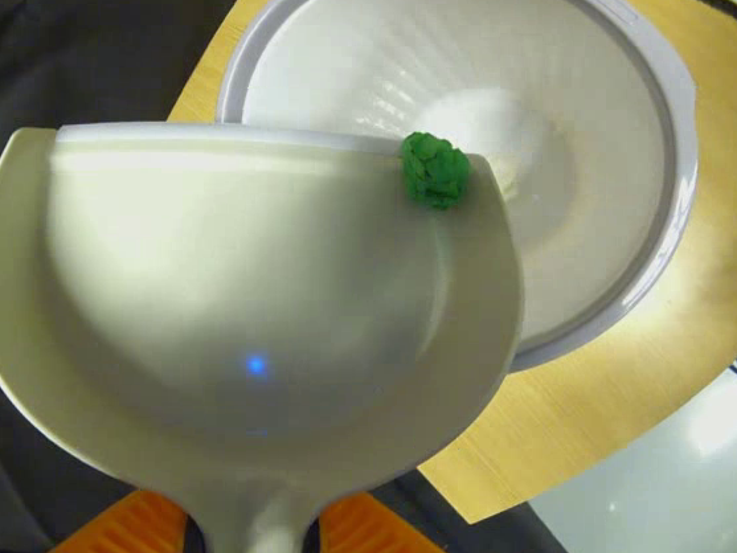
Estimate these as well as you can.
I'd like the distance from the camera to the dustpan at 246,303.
15.4 centimetres
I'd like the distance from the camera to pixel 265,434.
13.6 centimetres
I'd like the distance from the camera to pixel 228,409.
13.8 centimetres
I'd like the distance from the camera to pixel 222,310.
15.1 centimetres
